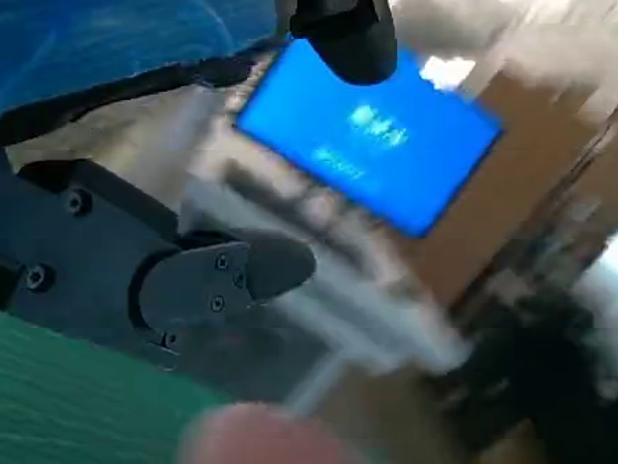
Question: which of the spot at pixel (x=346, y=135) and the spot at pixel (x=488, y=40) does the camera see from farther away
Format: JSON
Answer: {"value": "spot at pixel (x=488, y=40)"}

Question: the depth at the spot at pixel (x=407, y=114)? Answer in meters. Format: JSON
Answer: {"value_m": 1.33}

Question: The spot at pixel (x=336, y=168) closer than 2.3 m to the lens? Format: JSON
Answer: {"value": true}

